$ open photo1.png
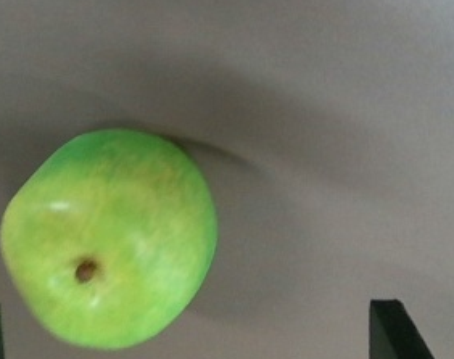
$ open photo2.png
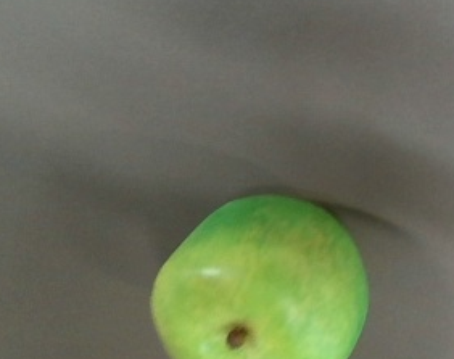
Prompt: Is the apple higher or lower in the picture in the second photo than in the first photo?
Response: lower

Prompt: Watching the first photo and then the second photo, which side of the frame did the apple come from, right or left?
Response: left

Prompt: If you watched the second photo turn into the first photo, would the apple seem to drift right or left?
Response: left

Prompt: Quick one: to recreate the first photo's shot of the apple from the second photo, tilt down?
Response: yes

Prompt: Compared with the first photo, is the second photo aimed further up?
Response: yes

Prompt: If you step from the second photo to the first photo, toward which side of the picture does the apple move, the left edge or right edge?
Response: left edge

